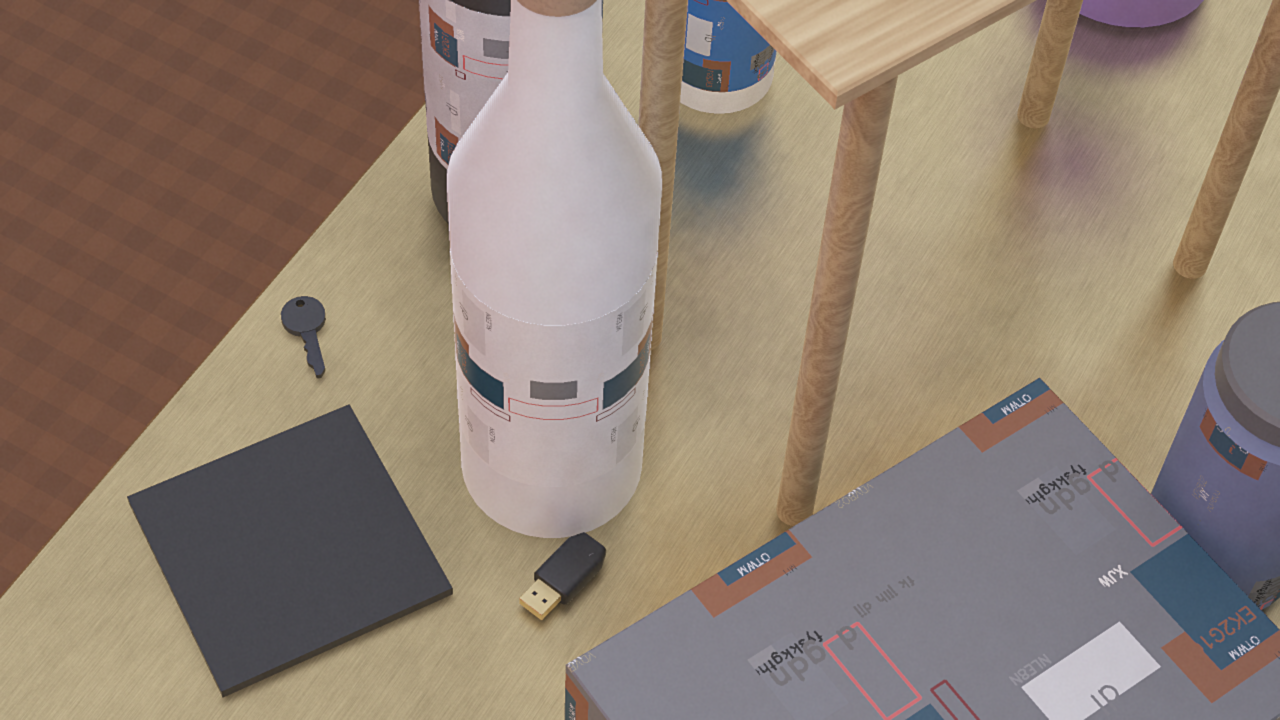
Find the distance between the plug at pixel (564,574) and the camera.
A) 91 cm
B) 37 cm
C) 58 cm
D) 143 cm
A) 91 cm
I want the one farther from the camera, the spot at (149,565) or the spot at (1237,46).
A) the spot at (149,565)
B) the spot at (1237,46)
B) the spot at (1237,46)
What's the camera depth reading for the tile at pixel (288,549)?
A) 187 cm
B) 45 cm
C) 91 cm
C) 91 cm
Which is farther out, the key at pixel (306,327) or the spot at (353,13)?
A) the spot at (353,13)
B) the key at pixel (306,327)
A) the spot at (353,13)
